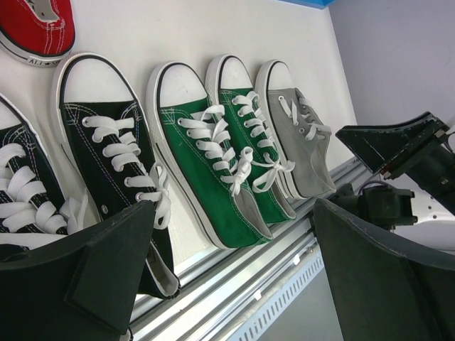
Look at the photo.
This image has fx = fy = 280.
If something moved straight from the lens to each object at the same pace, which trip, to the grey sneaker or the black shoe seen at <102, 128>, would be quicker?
the black shoe
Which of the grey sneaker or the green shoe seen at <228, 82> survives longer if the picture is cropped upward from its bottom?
the green shoe
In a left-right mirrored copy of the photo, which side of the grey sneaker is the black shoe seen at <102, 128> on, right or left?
right
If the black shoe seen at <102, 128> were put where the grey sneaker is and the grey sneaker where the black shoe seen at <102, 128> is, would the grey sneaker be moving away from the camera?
no
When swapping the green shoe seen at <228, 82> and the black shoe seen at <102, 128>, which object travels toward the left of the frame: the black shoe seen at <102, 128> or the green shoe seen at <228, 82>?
the green shoe
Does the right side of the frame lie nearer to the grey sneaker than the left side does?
yes
